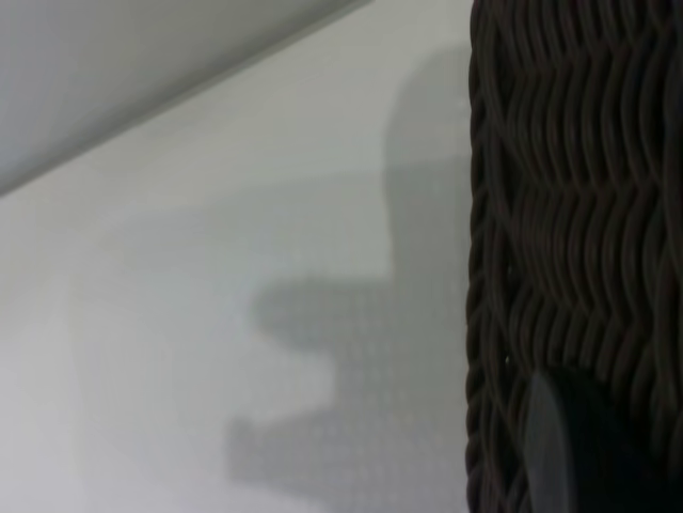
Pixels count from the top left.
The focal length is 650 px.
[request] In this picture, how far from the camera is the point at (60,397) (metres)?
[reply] 0.318
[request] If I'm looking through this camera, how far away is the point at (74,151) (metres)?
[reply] 0.340
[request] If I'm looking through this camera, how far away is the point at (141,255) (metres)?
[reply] 0.328
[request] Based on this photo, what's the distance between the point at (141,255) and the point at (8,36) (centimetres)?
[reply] 11.2
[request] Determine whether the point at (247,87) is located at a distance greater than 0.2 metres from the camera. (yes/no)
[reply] Yes
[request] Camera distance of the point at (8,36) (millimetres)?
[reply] 276
